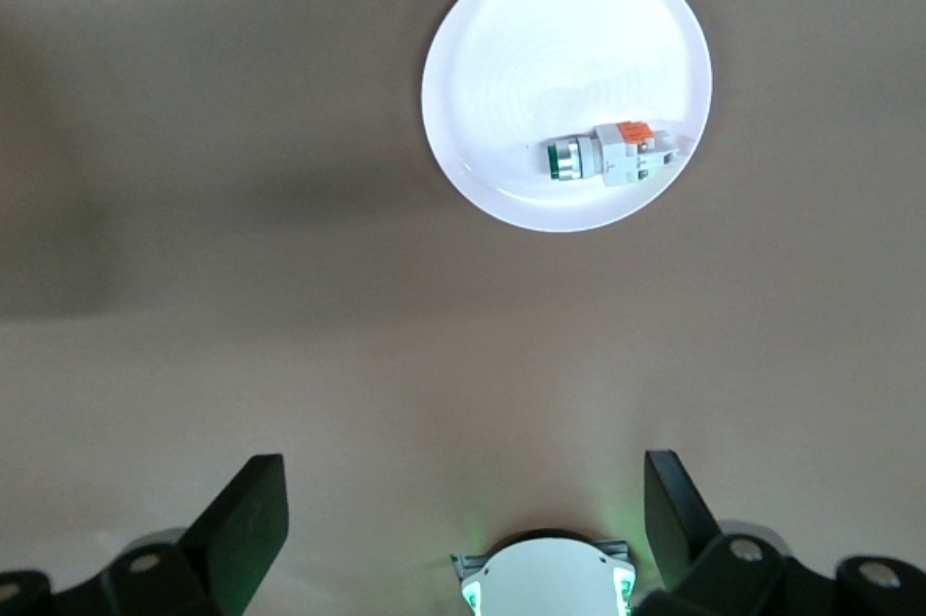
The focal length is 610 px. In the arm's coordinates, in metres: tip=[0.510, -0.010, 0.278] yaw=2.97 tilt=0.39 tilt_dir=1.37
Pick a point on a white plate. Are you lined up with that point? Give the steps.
White plate: at (573, 39)
Spot straight below the gripper: (488, 127)
Gap right in the image: about 0.055 m
Gap up in the image: about 0.057 m
Image right, in the arm's axes = (cos(yaw), sin(yaw)) = (cos(2.97), sin(2.97)) = (-0.985, 0.171)
Image up, in the arm's axes = (-sin(yaw), cos(yaw)) = (-0.171, -0.985)
Move = gap right * image right + gap up * image up = 0.055 * (-0.985, 0.171) + 0.057 * (-0.171, -0.985) = (-0.064, -0.047) m
Target = tip + move = (0.510, -0.010) + (-0.064, -0.047) = (0.446, -0.057) m
Length of the move = sqrt((-0.064)^2 + (-0.047)^2) = 0.079 m
Lined up (within 0.02 m)? 0.079 >= 0.02, so no
